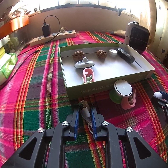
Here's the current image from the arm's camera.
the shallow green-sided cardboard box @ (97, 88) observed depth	0.131 m
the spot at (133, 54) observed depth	0.227 m
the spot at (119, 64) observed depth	0.208 m
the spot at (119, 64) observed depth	0.209 m
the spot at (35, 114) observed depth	0.118 m
